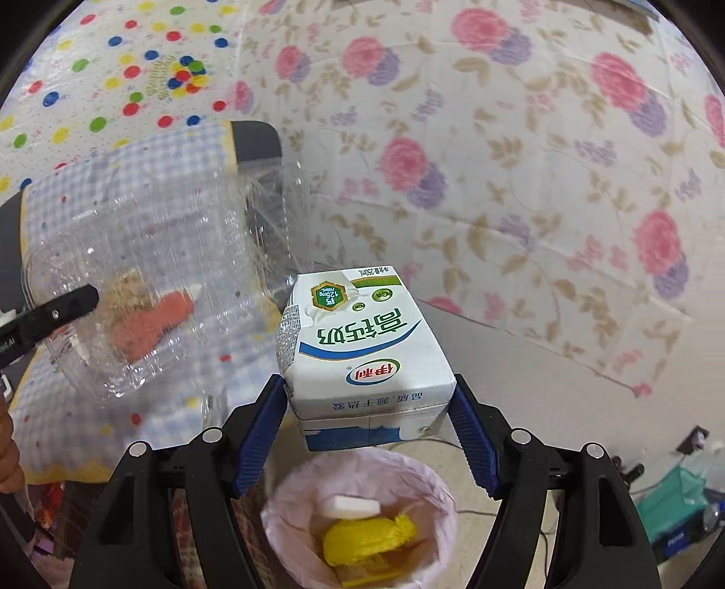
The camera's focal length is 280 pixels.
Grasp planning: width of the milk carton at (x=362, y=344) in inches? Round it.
3 inches.
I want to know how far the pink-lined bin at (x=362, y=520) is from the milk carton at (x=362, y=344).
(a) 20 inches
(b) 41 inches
a
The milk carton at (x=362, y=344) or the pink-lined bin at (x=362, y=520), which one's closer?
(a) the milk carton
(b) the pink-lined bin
a
